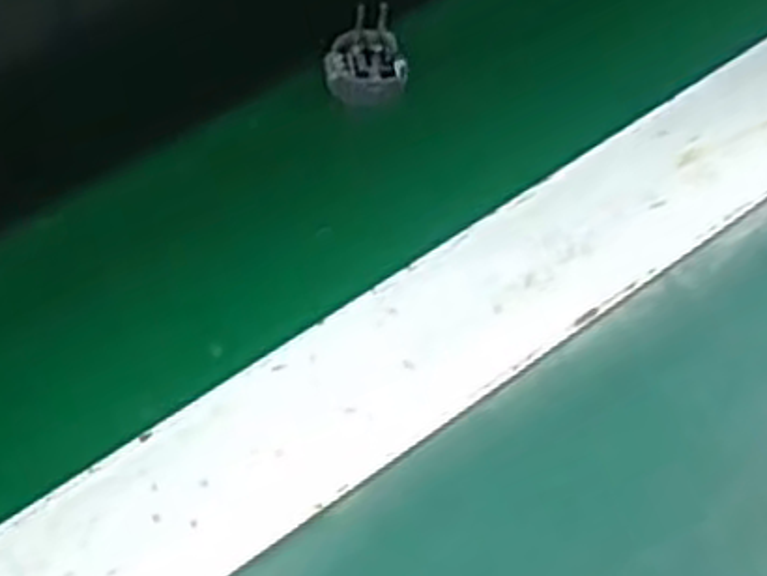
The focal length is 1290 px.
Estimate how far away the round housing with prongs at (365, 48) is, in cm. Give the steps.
Endpoints: (364, 2), (364, 106)
Actual span: about 3.7 cm
Span in the image = 106 - 2 = 104 px
Distance = focal length * actual span / span in the image = 1290 * 3.7 / 104 = 45.9 cm
